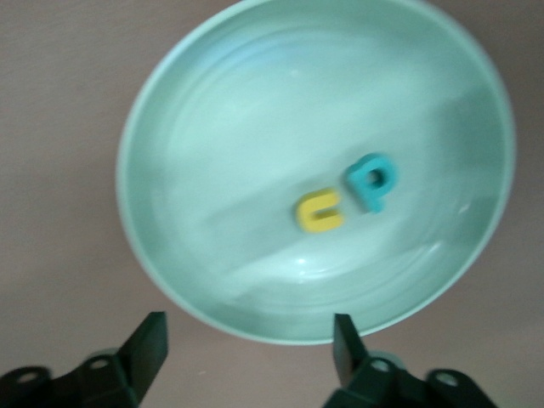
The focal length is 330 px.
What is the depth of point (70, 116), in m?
0.17
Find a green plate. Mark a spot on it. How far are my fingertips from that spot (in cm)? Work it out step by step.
Where the fingertips would meet: at (252, 325), depth ≈ 16.4 cm
Green plate: at (212, 128), depth ≈ 16.9 cm
Ahead = object depth - fingertip depth = 16.9 - 16.4 = 0.5 cm
Right of the fingertips ≈ -2.1 cm
Down from the fingertips ≈ -9.9 cm
Straight-line distance = √(ahead² + right² + down²) = √(0.5² + (-2.1)² + (-9.9)²) = 10.1 cm
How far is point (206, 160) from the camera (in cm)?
17.7
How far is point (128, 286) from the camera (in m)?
0.22
